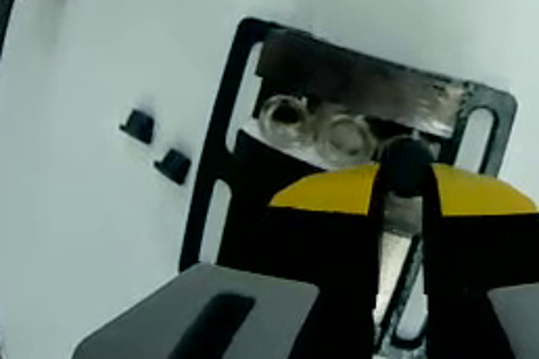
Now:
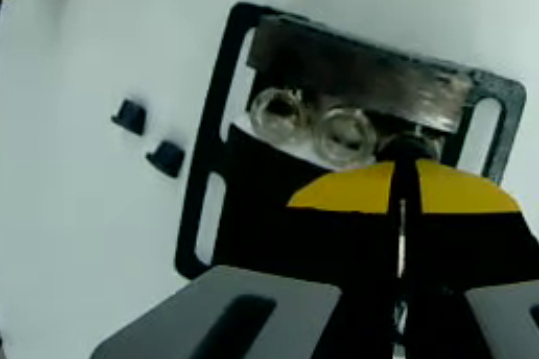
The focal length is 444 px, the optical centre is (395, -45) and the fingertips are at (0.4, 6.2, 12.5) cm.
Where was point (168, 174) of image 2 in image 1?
[174, 181]
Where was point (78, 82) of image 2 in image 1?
[80, 92]
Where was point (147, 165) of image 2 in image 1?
[154, 173]
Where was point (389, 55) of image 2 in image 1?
[388, 65]
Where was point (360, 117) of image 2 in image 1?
[361, 123]
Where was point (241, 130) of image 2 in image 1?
[249, 135]
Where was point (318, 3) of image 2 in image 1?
[319, 16]
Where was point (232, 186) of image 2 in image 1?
[238, 192]
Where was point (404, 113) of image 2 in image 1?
[402, 119]
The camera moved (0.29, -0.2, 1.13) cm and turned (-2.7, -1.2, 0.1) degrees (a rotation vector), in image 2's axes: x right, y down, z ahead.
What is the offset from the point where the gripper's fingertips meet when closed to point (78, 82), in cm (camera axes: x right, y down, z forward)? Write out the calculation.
In image 1: (80, 92)
Lens distortion: too large to triangulate
Depth ≈ 19.4 cm
Right of the camera ≈ -17.7 cm
Down from the camera ≈ 7.1 cm
From the fingertips = (right, down, depth) - fingertips = (-17.7, 7.1, 19.4) - (0.4, 6.2, 12.5) = (-18.1, 0.9, 6.9) cm
Is that point where the fingertips would close? no
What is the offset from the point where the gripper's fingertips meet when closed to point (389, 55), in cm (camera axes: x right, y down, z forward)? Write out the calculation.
In image 1: (388, 65)
Lens distortion: small
Corrected for the turn = (388, 65) rotated by (2.7, 1.2, -0.1) degrees = (397, 43)
Parallax in y = 43 - 55 = -12 px
Pixels from centre = 43 - (-45) = 88 px
Depth = (focal length × move down - pixels from centre × move ahead) / parallax = (444 × (-0.2) - 88 × 1.13) / (-12) = (-88.8 - 99.44) / (-12) = -188.24 / (-12) = 15.7 cm
Right of the camera = (x - centre x) × depth / focal length = (389 - 395) × 15.7 / 444 = -0.2 cm
Down from the camera = (y - centre y) × depth / focal length = (55 - (-45)) × 15.7 / 444 = 3.5 cm
From the fingertips = (right, down, depth) - fingertips = (-0.2, 3.5, 15.7) - (0.4, 6.2, 12.5) = (-0.6, -2.7, 3.2) cm
Is that point where the fingertips would close? no
